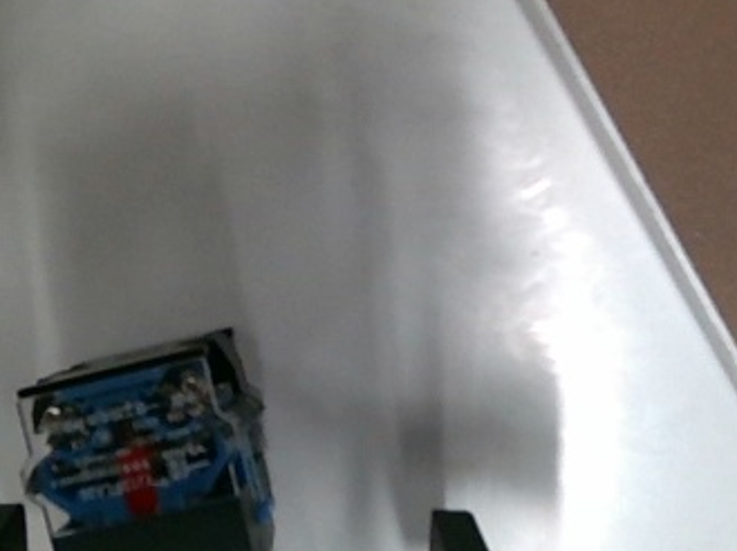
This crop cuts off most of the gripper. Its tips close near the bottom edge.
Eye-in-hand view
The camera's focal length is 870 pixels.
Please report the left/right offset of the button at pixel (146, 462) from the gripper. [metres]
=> Roughly 0.013 m left.
